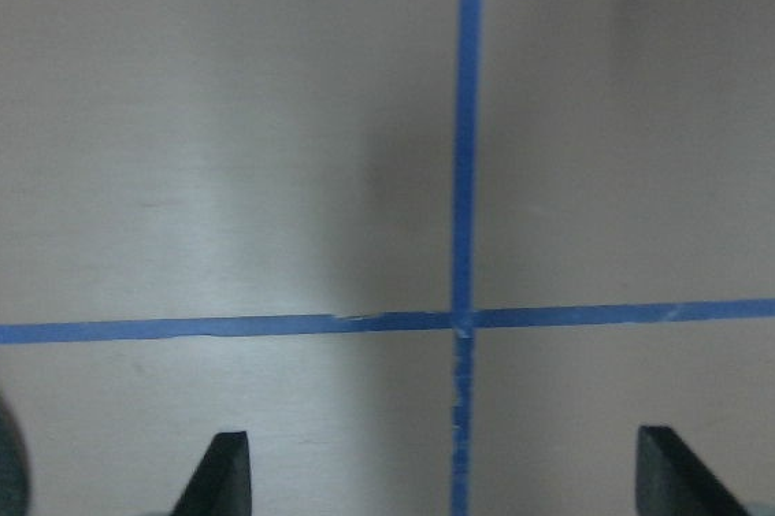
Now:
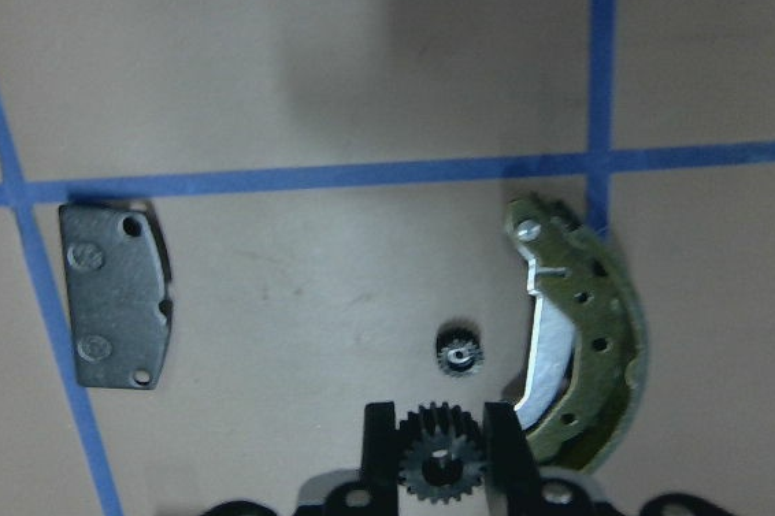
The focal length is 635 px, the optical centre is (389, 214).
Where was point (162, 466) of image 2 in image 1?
out of view
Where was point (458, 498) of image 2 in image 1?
on the gripper
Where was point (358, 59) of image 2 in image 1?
out of view
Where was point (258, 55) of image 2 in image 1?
out of view
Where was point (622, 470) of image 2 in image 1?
out of view
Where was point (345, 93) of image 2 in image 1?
out of view
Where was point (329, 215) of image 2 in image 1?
out of view
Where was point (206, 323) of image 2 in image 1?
out of view
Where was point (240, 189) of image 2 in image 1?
out of view
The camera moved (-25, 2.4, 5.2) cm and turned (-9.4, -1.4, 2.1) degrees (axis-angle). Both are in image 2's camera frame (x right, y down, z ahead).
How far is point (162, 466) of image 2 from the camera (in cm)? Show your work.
Same point in image 1: out of view, so can't triangulate
Estimated depth ≈ 32.2 cm
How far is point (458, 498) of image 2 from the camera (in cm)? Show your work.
Same point in image 1: it moves with the camera, so can't triangulate
Estimated depth ≈ 12.3 cm
